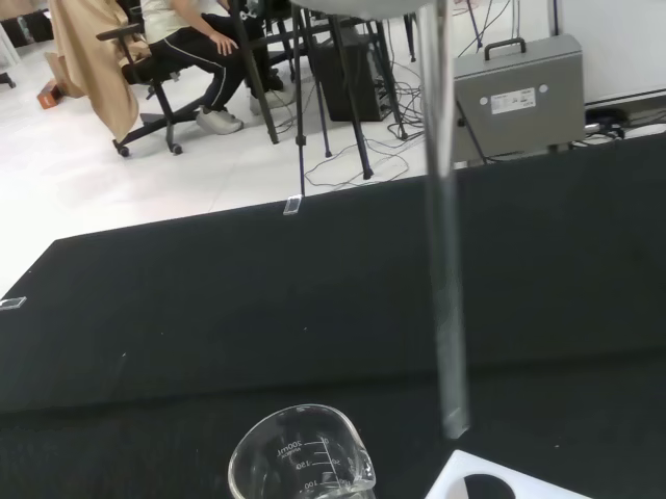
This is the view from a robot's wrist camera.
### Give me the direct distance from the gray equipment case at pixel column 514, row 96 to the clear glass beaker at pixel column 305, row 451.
Somewhere around 1.964 m.

